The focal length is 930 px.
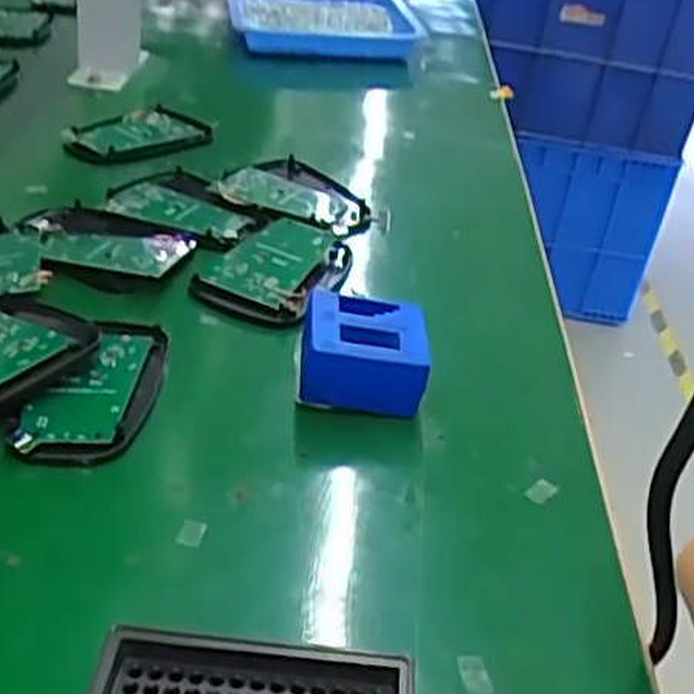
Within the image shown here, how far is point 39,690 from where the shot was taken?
280mm

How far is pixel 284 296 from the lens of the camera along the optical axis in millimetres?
469

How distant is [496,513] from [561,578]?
0.120 feet

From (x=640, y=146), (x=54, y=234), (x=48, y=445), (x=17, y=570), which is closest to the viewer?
(x=17, y=570)

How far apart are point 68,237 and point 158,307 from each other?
8.7 cm

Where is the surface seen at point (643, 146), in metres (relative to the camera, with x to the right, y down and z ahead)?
(0.552, -0.373, 1.727)

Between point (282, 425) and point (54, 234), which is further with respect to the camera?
point (54, 234)

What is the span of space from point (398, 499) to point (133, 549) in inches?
3.97

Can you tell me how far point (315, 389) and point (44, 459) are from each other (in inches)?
4.46

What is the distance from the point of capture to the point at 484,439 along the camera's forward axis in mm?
399

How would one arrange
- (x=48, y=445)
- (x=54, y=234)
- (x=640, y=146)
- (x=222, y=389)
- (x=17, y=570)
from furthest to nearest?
(x=640, y=146)
(x=54, y=234)
(x=222, y=389)
(x=48, y=445)
(x=17, y=570)

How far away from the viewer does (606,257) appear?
1.901 meters

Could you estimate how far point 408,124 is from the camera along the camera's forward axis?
0.695 m

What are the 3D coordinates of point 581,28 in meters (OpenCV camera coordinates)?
(0.377, -0.512, 1.496)

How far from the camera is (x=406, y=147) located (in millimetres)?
644

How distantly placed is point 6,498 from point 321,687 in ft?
0.474

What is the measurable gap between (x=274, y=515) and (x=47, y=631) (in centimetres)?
9.1

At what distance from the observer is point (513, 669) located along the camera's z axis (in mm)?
301

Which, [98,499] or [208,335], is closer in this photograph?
[98,499]

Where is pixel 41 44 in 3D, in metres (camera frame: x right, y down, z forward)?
(-0.266, -0.263, 0.814)

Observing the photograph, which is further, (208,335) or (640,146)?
(640,146)

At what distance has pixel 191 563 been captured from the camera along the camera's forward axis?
32.8 centimetres

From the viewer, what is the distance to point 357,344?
392 mm
